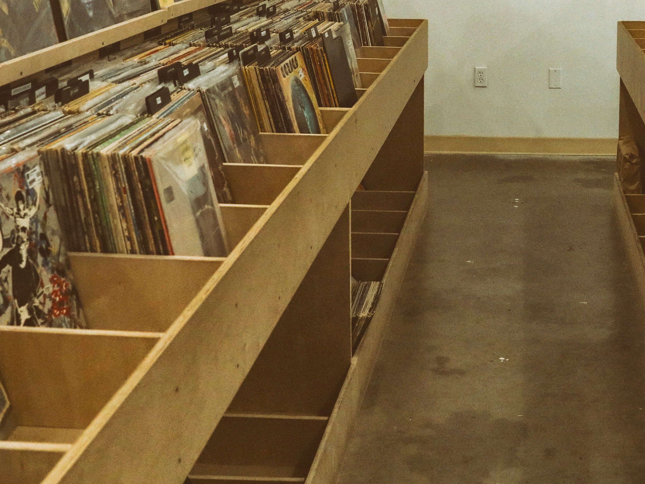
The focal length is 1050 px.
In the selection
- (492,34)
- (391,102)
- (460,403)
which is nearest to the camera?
(460,403)

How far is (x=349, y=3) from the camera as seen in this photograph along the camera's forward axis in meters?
4.22

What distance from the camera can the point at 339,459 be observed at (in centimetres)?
286

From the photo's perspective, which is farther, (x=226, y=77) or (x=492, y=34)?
(x=492, y=34)

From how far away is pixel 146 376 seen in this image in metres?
1.45

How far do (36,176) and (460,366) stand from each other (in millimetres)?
1859

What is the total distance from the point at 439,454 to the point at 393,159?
216cm

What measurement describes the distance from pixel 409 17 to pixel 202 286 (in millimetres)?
4505

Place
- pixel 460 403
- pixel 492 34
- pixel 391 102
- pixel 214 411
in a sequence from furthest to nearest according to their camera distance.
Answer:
1. pixel 492 34
2. pixel 391 102
3. pixel 460 403
4. pixel 214 411

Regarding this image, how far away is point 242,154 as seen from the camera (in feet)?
8.34

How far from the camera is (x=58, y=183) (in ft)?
6.43

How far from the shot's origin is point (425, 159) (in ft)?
19.5

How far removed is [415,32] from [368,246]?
1091mm

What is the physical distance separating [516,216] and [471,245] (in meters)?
0.50

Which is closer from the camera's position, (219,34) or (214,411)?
(214,411)

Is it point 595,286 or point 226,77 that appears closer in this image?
point 226,77

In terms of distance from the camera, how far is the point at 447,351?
3.54 metres

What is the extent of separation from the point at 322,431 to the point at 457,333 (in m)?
1.06

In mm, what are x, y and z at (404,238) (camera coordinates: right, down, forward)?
(341, -16, 4357)

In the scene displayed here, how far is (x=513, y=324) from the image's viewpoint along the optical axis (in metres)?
3.72

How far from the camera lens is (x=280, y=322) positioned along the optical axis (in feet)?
9.75

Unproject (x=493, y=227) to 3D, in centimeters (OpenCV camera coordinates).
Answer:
(79, -6, 481)

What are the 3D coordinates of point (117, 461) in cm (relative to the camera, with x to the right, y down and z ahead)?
(-24, 26, 137)
